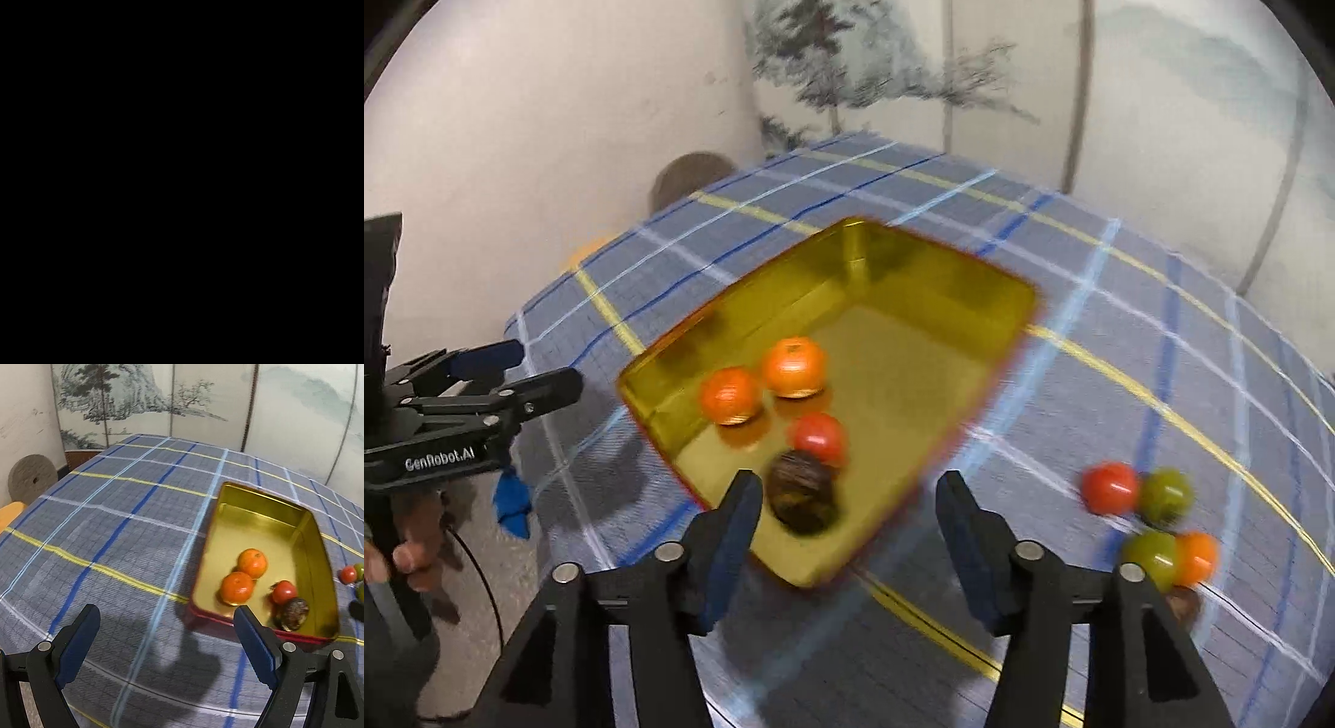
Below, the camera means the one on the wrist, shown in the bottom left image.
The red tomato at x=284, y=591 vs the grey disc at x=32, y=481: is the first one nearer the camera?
yes
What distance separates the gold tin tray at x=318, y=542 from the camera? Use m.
0.244 m
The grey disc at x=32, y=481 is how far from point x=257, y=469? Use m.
1.510 m
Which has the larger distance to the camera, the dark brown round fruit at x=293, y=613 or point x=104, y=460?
point x=104, y=460
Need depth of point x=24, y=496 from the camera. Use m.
1.050 m
